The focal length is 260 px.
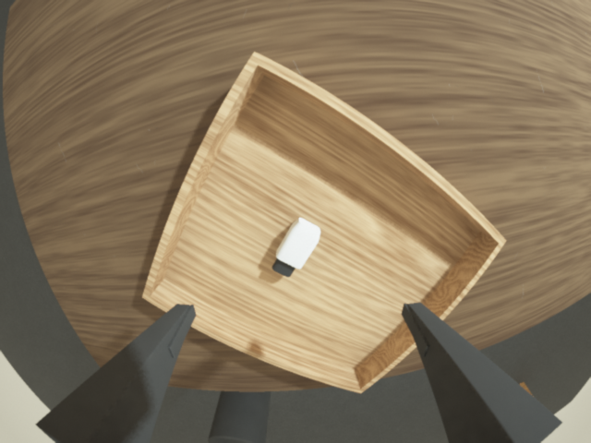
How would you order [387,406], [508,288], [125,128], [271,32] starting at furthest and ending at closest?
[387,406]
[508,288]
[125,128]
[271,32]

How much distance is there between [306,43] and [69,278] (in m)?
0.323

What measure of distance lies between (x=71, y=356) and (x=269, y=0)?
2.272 metres

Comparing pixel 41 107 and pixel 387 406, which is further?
pixel 387 406

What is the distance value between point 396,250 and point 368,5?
179mm

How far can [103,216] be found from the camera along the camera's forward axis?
7.19 inches

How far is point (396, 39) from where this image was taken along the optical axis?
0.136 meters

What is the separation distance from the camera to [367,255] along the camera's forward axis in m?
0.185

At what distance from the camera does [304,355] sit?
21.1cm

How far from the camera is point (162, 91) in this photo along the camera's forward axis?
151 mm

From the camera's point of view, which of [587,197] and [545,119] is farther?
[587,197]

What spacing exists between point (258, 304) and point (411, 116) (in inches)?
7.18

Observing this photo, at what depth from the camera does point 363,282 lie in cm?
19.3

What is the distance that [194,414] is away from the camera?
1.296 metres

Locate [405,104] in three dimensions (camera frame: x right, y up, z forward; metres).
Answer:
(0.074, 0.079, 0.152)

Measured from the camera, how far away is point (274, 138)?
0.159 meters

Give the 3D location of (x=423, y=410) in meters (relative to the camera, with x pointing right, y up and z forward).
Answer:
(0.851, -1.257, 1.256)
